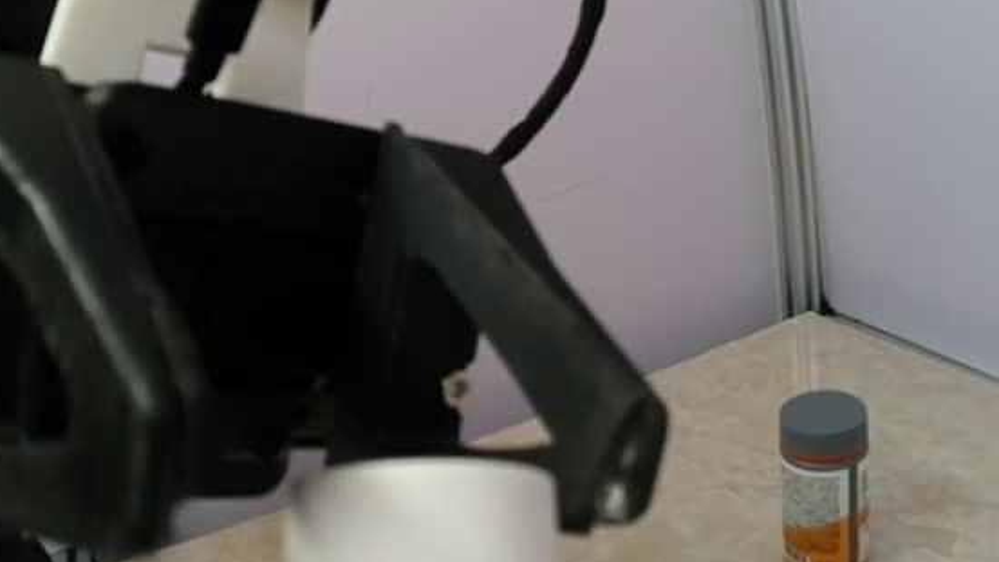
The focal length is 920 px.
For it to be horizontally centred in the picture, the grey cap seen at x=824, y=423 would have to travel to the left.
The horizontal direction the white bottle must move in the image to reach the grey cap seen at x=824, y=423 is right.
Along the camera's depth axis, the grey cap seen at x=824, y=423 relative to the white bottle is farther.
